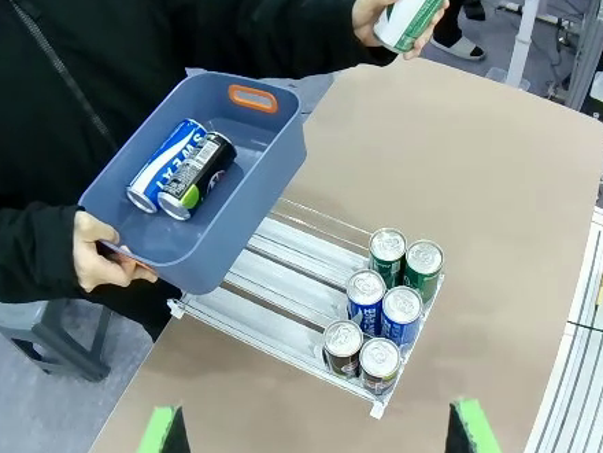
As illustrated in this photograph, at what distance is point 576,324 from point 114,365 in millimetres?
1538

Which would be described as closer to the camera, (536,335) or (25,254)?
(25,254)

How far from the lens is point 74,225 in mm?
517

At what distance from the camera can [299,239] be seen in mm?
842

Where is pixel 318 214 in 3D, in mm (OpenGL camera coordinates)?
(30, 21, -869)

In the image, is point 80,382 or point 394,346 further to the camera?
point 80,382

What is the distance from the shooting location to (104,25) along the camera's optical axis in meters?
0.603

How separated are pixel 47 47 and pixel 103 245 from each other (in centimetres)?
26.7

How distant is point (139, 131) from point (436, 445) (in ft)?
1.971

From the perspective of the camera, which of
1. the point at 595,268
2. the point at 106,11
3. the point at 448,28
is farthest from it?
the point at 448,28

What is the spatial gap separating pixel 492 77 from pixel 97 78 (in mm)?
2140

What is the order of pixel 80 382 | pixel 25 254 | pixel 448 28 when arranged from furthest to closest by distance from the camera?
pixel 448 28 > pixel 80 382 > pixel 25 254

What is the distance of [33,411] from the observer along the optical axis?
1.615m

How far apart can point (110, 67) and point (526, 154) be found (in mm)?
762

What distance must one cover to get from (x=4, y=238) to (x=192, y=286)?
23.9 cm

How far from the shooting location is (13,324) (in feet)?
4.470

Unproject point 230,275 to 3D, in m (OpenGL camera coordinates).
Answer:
(-0.119, -0.081, -0.819)

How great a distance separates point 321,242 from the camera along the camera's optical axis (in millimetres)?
834

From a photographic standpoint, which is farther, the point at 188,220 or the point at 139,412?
the point at 139,412

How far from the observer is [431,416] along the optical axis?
2.184 feet

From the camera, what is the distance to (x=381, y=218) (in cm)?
85.2

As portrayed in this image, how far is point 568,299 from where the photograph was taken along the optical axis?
733 mm

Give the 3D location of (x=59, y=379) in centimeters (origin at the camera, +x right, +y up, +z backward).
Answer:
(-94.1, -57.5, -168.1)
